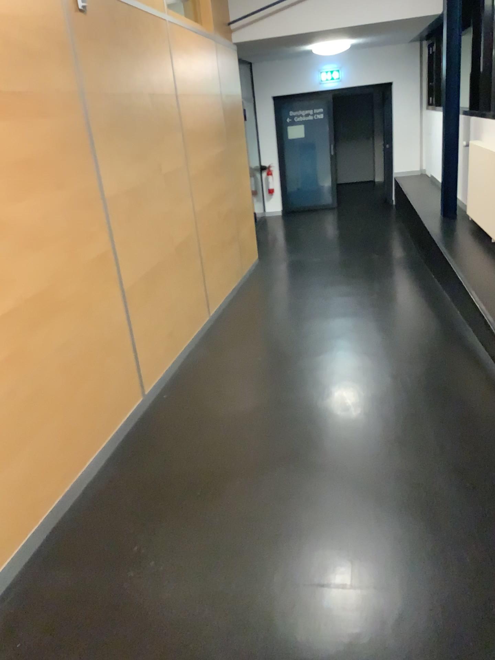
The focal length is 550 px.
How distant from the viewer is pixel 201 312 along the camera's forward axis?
4.60 metres

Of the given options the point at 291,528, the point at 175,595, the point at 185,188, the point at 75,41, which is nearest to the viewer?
the point at 175,595

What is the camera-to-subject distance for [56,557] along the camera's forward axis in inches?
79.5

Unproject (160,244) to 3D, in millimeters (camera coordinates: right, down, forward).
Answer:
(-565, -509, 3611)

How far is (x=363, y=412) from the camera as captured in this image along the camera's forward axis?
2902mm

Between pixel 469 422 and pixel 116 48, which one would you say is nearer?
pixel 469 422

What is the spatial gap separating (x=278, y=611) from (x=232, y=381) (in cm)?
189

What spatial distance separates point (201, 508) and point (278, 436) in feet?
2.16

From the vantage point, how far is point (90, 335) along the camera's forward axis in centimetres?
257

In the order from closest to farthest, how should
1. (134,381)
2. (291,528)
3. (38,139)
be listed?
1. (291,528)
2. (38,139)
3. (134,381)

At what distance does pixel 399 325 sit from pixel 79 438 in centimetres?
264

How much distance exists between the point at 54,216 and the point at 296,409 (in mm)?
1584

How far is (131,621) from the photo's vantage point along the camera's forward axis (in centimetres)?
171

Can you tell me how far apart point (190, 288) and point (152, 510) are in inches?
90.2

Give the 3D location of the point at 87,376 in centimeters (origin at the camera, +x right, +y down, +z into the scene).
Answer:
(-73, 25, 254)

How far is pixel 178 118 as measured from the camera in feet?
13.4

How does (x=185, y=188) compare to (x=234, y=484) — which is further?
(x=185, y=188)

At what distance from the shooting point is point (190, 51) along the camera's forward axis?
15.1 ft

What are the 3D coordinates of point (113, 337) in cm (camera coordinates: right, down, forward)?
(-68, 8, 285)

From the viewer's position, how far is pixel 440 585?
1727mm

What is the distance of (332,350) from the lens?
3814mm

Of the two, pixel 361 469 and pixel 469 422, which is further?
pixel 469 422

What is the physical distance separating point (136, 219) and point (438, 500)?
7.16 feet
